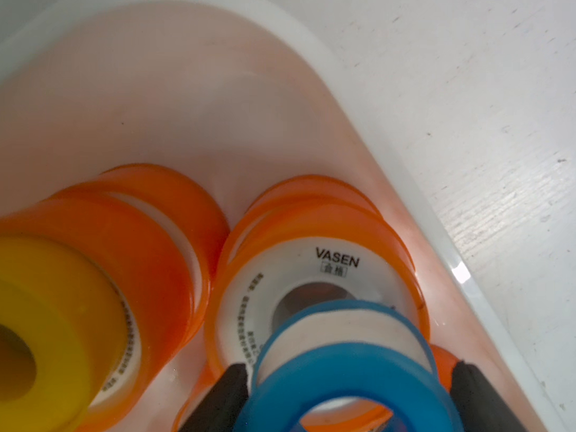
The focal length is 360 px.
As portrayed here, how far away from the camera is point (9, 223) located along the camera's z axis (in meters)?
0.122

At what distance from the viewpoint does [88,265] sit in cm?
12.0

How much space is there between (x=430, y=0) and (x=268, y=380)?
0.443 ft

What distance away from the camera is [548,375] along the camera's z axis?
0.168m

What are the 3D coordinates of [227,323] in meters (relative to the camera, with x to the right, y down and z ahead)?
(-0.017, 0.031, 0.123)

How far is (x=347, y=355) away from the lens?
0.072m

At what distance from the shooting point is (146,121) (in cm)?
15.7

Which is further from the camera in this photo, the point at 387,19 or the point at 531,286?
the point at 531,286

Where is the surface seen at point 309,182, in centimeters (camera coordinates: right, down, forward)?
(1.0, -1.3, 14.4)

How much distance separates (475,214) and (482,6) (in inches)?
3.28

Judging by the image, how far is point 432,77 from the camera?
0.442 ft

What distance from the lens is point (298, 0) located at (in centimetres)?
13.5

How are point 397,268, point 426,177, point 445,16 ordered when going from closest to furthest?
point 397,268 → point 445,16 → point 426,177

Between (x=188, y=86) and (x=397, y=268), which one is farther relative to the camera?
(x=188, y=86)

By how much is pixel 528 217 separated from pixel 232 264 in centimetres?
13.0

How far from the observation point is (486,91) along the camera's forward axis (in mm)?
132

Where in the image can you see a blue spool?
(347, 422)
